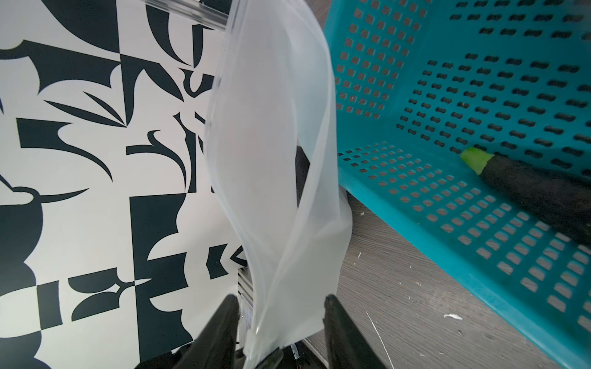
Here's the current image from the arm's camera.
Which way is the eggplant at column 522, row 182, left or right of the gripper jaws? Confirmed: right.
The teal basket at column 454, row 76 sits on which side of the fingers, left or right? Pretty sure it's right.
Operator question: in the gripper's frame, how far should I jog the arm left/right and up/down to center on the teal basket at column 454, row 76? Shift 16 centimetres right and 9 centimetres up.
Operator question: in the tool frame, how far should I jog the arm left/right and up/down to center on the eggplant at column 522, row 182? It's 17 centimetres right and 2 centimetres up.
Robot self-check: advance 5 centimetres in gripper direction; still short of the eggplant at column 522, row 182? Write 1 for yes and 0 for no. 1
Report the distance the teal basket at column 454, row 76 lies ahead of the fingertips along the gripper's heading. Still 16 centimetres.
